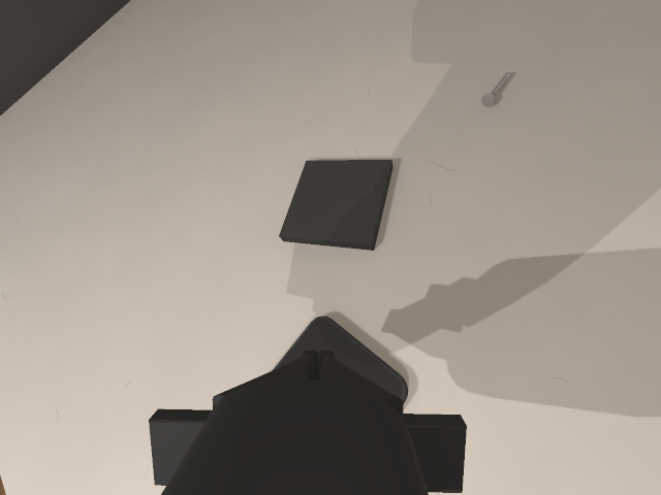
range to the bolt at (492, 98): 9.2 inches
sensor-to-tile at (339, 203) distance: 9.3 inches
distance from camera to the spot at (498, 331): 6.8 inches
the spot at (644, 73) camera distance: 8.5 inches
